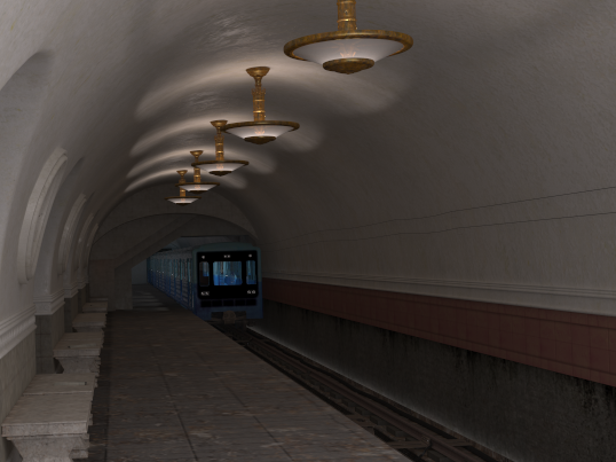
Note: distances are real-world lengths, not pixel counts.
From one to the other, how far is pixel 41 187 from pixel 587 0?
447 cm

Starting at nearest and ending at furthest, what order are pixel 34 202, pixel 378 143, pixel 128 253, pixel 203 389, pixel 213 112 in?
pixel 34 202, pixel 203 389, pixel 378 143, pixel 213 112, pixel 128 253

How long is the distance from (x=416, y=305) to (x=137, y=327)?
10132 millimetres

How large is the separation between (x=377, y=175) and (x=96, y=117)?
23.4 ft

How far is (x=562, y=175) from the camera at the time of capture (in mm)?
10475

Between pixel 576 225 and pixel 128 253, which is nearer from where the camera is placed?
pixel 576 225

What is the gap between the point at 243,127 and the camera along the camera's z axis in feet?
40.9

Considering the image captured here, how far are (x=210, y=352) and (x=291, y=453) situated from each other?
924 cm

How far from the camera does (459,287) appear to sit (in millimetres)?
14236

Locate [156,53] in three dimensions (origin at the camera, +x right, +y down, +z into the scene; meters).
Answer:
(-1.42, -1.67, 9.44)

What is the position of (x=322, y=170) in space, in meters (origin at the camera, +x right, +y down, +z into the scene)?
(0.25, -1.13, 19.04)

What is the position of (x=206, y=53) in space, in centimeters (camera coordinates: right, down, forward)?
(-110, -193, 1101)

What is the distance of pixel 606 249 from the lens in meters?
10.1

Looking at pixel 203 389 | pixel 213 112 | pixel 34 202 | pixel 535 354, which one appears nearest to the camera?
pixel 34 202

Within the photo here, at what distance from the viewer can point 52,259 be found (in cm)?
1291

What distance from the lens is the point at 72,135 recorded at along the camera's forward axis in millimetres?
9162

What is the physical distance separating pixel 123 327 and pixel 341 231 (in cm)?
700

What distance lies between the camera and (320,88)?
45.2 ft

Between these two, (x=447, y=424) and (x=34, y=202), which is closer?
(x=34, y=202)

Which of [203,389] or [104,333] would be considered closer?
[203,389]

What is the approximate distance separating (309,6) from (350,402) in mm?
9605

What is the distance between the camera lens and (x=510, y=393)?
12.9 m

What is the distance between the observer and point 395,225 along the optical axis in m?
16.8
